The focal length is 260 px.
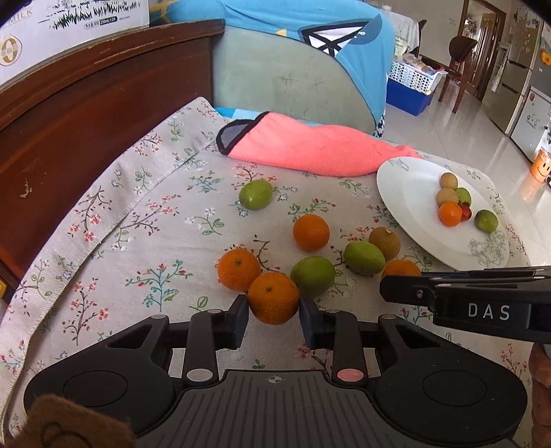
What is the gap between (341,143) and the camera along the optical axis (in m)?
0.321

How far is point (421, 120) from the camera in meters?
1.445

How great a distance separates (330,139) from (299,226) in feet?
0.562

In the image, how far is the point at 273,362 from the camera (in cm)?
16.4

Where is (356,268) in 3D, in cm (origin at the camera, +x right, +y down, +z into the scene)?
(6.7, 2.5, 20.6)

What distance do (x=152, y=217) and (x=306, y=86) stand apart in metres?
0.342

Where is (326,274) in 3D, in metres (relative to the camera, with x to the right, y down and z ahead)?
(0.037, 0.026, 0.187)

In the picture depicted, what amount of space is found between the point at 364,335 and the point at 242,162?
0.270 metres

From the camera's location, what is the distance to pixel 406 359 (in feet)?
0.206

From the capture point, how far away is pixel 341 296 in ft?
0.657

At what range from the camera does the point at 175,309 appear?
0.181 meters

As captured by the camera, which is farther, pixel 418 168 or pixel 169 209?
pixel 418 168

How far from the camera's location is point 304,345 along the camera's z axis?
0.173 metres

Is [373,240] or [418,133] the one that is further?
[418,133]

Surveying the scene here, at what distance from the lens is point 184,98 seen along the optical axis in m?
0.354

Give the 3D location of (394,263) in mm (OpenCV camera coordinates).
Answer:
(89, 18, 178)

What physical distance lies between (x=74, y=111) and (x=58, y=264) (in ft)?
0.498

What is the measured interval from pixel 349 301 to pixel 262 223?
0.356 feet

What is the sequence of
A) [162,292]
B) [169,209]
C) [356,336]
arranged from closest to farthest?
1. [356,336]
2. [162,292]
3. [169,209]

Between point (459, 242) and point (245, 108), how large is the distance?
43.5cm

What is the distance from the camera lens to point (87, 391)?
0.144 ft

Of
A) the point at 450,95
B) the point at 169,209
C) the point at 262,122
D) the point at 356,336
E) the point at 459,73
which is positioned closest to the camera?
the point at 356,336

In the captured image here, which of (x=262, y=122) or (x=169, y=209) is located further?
(x=262, y=122)
